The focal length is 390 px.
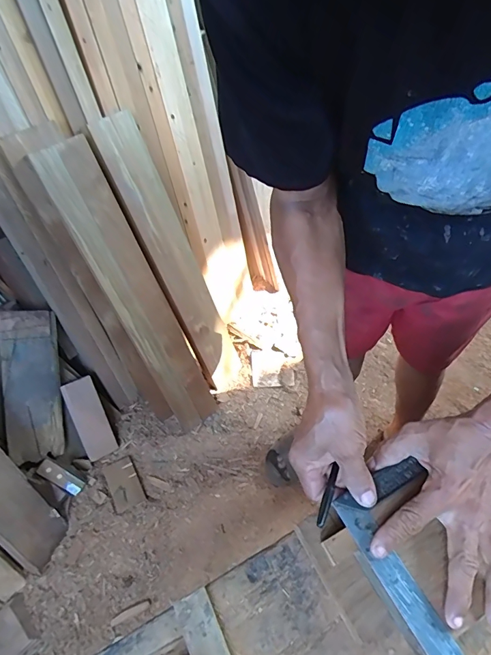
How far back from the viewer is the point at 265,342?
4.216ft

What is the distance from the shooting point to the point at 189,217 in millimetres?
1122

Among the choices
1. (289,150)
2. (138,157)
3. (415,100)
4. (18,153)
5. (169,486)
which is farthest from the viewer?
(169,486)

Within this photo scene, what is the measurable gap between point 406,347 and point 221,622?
0.554 meters

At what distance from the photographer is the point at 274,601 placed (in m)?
0.406

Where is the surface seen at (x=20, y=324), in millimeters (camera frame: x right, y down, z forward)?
(-542, -7, 947)

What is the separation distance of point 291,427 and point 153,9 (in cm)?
111.5

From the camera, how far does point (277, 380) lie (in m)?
1.212

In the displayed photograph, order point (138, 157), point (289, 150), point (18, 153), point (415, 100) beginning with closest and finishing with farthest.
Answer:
1. point (415, 100)
2. point (289, 150)
3. point (18, 153)
4. point (138, 157)

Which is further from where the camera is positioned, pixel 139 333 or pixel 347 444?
pixel 139 333

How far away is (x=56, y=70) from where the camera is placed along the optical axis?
826 millimetres

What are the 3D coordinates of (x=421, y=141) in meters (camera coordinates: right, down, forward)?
(0.125, -0.132, 0.279)

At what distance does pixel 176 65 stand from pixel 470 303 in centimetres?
88.8

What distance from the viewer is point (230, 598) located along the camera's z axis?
0.409 meters

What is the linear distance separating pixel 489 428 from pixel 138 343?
0.773 metres

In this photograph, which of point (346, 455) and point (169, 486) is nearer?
point (346, 455)

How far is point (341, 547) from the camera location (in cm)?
37.4

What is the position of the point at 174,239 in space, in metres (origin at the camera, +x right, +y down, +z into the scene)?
(-0.192, -0.238, 1.057)

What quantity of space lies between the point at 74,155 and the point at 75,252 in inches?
7.79

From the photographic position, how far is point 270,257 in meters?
1.377

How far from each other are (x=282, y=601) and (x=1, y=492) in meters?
0.651

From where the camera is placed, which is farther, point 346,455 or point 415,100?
point 346,455

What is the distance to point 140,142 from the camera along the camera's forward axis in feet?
3.070
